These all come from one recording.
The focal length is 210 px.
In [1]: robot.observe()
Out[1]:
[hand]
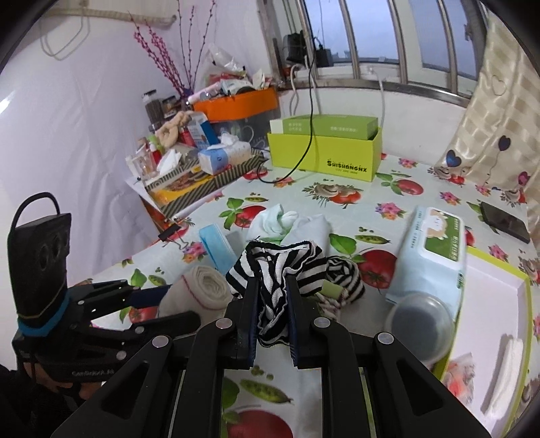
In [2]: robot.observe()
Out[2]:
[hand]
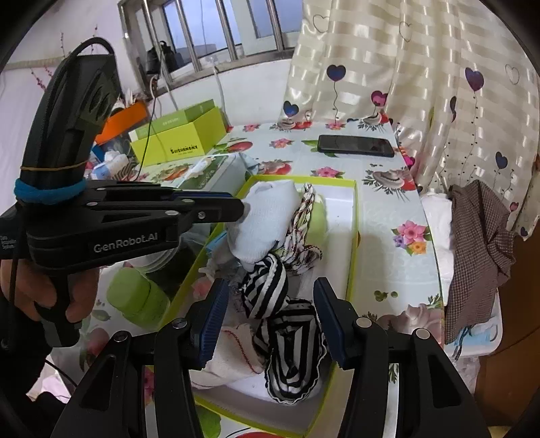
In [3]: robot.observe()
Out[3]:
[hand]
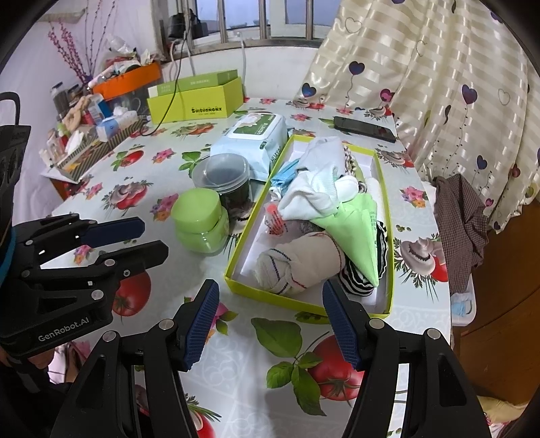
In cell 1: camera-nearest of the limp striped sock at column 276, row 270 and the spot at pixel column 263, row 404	the limp striped sock at column 276, row 270
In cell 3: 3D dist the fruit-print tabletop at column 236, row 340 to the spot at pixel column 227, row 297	4.6 cm
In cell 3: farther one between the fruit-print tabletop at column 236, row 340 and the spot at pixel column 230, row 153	the spot at pixel column 230, row 153
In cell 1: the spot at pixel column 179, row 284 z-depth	15.3 cm
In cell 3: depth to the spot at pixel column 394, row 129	45.1 cm
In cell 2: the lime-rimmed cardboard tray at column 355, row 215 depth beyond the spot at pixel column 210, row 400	9.9 cm
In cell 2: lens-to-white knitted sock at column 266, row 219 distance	17.8 cm
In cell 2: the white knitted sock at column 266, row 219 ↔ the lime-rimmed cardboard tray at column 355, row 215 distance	11.1 cm
